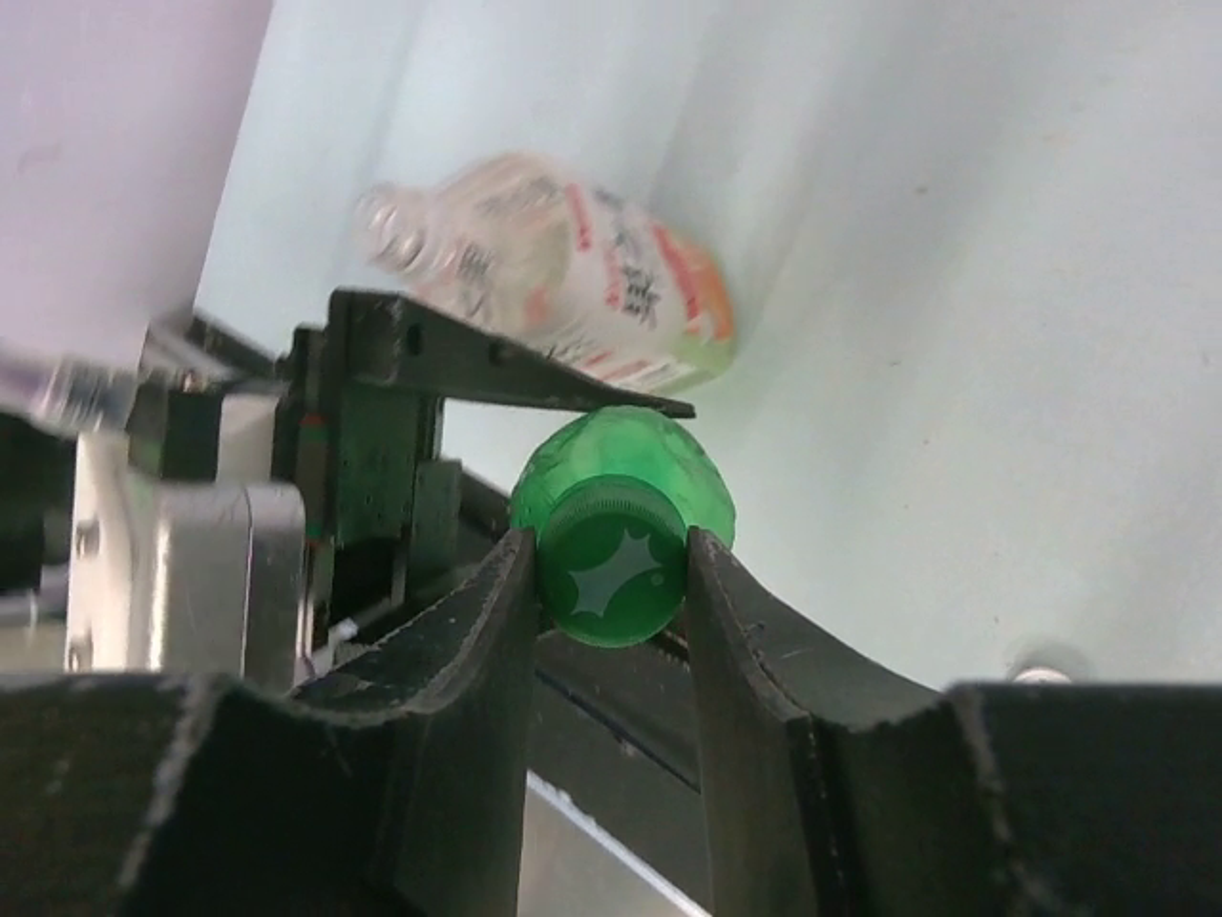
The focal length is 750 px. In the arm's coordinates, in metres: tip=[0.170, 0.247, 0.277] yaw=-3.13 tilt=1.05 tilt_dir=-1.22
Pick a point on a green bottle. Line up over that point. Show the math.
Green bottle: pixel (613, 491)
Where the gripper would land: (613, 548)
Offset right in the image ≈ 0.003 m
Offset up in the image ≈ 0.012 m
Image right, in the arm's axes = (cos(yaw), sin(yaw)) = (cos(-3.13), sin(-3.13)) = (-1.000, -0.012)
Image up, in the arm's axes = (-sin(yaw), cos(yaw)) = (0.012, -1.000)
Move = offset right * image right + offset up * image up = 0.003 * (-1.000, -0.012) + 0.012 * (0.012, -1.000) = (-0.003, -0.012) m
Target = tip + move = (0.170, 0.247) + (-0.003, -0.012) = (0.167, 0.235) m
Distance to move = sqrt((-0.003)^2 + (-0.012)^2) = 0.012 m
Already lined up (within 0.02 m)? 0.012 < 0.02, so yes
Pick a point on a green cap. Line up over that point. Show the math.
Green cap: pixel (613, 543)
Where the gripper would land: (613, 548)
Offset right in the image ≈ 0.003 m
Offset up in the image ≈ 0.002 m
Image right, in the arm's axes = (cos(yaw), sin(yaw)) = (cos(-3.13), sin(-3.13)) = (-1.000, -0.012)
Image up, in the arm's axes = (-sin(yaw), cos(yaw)) = (0.012, -1.000)
Move = offset right * image right + offset up * image up = 0.003 * (-1.000, -0.012) + 0.002 * (0.012, -1.000) = (-0.003, -0.002) m
Target = tip + move = (0.170, 0.247) + (-0.003, -0.002) = (0.167, 0.245) m
Distance to move = sqrt((-0.003)^2 + (-0.002)^2) = 0.004 m
Already lined up (within 0.02 m)? 0.004 < 0.02, so yes
